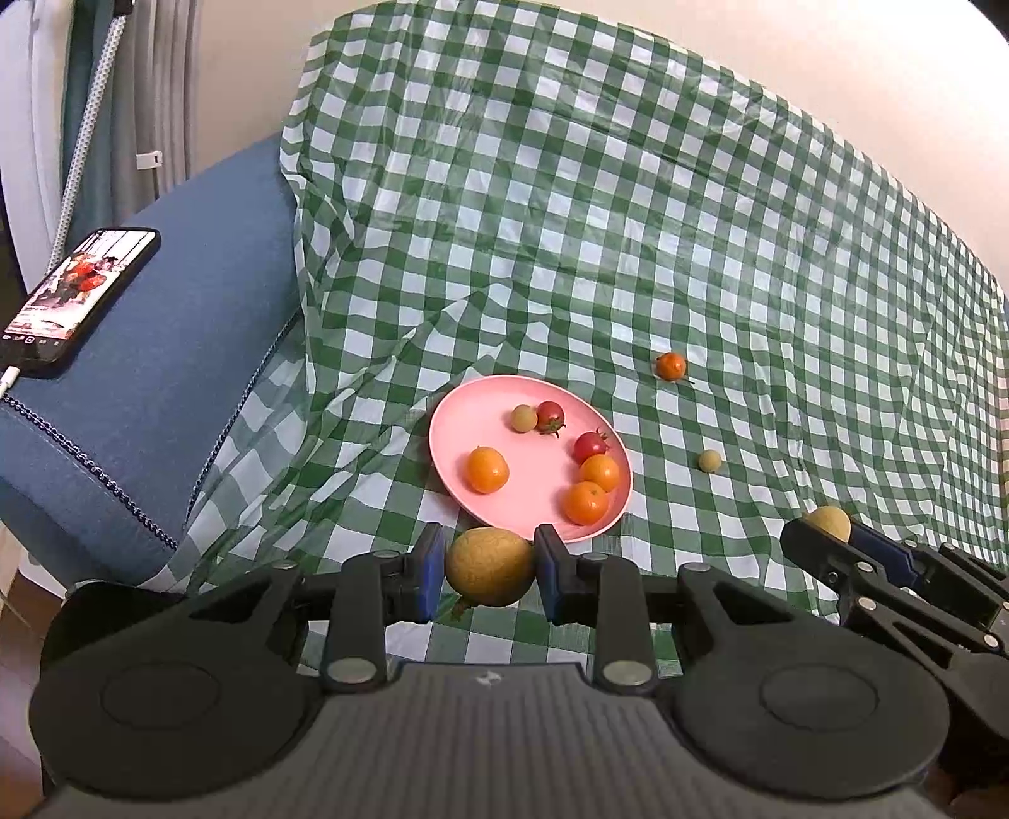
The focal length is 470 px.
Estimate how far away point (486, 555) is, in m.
0.127
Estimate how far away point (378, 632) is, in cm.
7.0
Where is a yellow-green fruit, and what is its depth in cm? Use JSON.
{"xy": [489, 564], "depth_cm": 12.6}
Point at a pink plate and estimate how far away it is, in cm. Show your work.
Location: (471, 416)
Edges: (430, 422), (630, 493)
Span in the image = sqrt((630 - 430)^2 + (493 - 422)^2) = 212 px
Physical span ≈ 19.6 cm
Distance = focal length * physical span / span in the image = 470 * 19.6 / 212 = 43.5 cm
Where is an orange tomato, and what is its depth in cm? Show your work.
Location: (583, 501)
Edges: (569, 487), (600, 518)
Span in the image = sqrt((600 - 569)^2 + (518 - 487)^2) = 44 px
Physical span ≈ 3.8 cm
Distance = focal length * physical span / span in the image = 470 * 3.8 / 44 = 40.6 cm
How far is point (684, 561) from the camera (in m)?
0.405
